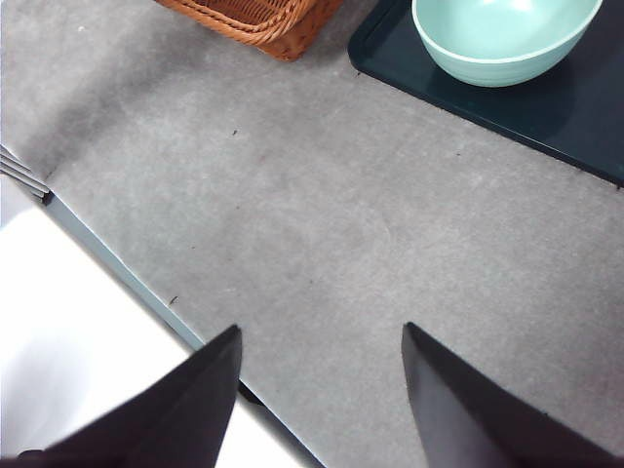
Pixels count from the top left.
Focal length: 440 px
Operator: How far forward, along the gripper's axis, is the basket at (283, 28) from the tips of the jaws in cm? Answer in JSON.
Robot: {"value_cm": 27.5}
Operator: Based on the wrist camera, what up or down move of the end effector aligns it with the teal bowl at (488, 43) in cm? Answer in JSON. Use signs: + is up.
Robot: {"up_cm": 8.5}
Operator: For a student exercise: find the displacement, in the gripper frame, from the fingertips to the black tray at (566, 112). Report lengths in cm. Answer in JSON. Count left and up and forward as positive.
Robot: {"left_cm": -17.2, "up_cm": 3.9, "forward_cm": 21.3}
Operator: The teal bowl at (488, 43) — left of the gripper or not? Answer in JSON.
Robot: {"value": false}
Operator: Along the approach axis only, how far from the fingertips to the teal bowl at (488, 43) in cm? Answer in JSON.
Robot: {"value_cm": 27.2}
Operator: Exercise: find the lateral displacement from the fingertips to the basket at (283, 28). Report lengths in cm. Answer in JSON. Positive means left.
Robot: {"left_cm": 2.9}
